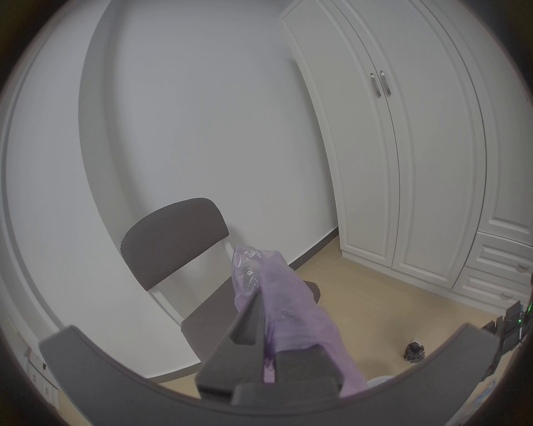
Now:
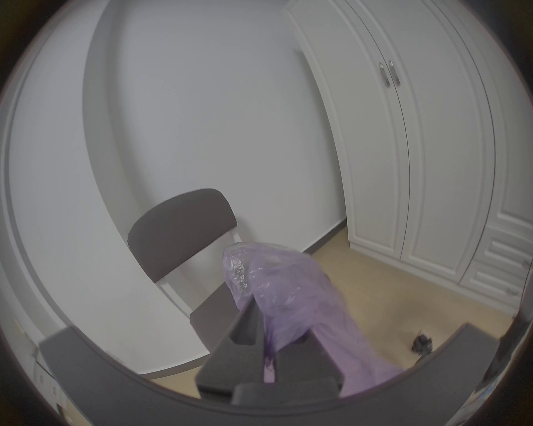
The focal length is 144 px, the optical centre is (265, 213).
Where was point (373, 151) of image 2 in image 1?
[363, 161]
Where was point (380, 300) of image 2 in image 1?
[372, 308]
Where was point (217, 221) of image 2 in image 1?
[209, 230]
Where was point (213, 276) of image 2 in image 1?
[205, 284]
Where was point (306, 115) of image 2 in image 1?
[299, 126]
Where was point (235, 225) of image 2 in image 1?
[227, 234]
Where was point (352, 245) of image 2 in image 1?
[344, 253]
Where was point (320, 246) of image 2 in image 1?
[313, 254]
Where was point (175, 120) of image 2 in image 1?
[170, 129]
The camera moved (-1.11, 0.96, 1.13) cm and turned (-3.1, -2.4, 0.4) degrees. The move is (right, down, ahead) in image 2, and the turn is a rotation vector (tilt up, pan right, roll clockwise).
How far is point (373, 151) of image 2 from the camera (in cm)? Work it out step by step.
Same point in image 1: (363, 161)
Lens distortion: too large to triangulate
Depth ~ 57.0 cm
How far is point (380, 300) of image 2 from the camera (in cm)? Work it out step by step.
Same point in image 1: (372, 308)
Lens distortion: too large to triangulate
Depth ~ 57.6 cm
